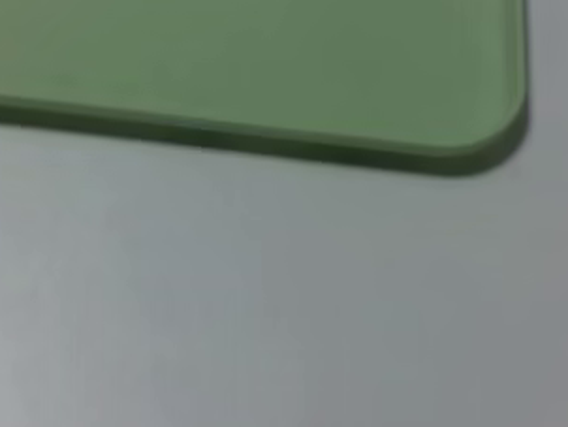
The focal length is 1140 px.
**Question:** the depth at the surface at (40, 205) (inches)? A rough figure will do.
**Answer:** Around 15 inches.

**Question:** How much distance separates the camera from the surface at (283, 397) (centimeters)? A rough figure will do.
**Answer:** 35 centimeters, roughly.

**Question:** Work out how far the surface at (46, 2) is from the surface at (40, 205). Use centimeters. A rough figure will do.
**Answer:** Roughly 8 centimeters.

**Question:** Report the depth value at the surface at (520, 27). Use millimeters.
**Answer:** I'd estimate 410 millimeters.

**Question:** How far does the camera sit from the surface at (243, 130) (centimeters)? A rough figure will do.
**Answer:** I'd say 38 centimeters.

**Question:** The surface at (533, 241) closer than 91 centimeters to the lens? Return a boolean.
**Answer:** true

